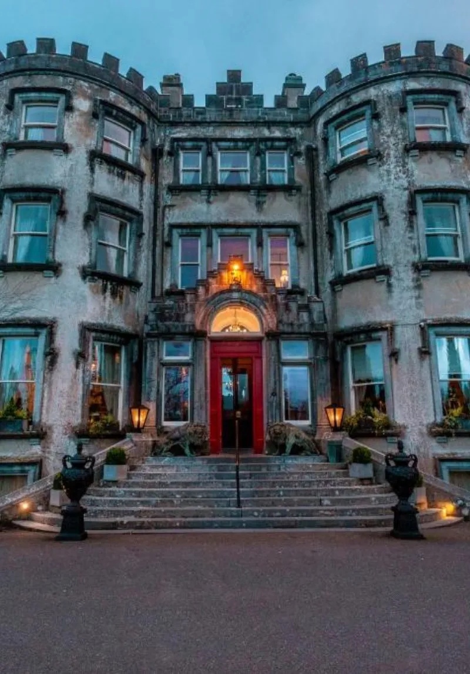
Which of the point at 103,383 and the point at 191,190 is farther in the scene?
the point at 191,190

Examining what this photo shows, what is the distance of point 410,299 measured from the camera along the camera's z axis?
13.1m

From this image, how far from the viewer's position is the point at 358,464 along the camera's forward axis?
1059 cm

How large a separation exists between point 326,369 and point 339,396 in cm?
117

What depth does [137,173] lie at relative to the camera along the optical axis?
603 inches

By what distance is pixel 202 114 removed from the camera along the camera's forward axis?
16719 mm

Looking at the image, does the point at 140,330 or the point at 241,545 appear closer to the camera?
the point at 241,545

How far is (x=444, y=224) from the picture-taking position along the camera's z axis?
13.8m

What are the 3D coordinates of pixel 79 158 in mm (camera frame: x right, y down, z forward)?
(-4748, -5458, 14039)

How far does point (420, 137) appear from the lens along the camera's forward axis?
14352mm

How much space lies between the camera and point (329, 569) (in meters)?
6.14

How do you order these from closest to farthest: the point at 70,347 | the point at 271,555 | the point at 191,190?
the point at 271,555 → the point at 70,347 → the point at 191,190

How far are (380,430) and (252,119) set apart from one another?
11.7 metres

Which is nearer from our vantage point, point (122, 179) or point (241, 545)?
point (241, 545)

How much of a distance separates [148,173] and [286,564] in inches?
534

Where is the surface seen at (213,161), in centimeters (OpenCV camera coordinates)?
(-76, -625, 1636)

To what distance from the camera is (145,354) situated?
13.7m

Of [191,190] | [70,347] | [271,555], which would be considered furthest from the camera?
[191,190]

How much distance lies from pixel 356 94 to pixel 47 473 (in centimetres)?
1487

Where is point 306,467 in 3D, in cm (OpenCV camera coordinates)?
(177, 323, 1132)

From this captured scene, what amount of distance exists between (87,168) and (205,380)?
24.4 feet

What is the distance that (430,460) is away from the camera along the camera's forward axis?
1209cm

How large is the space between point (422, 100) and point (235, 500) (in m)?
13.2
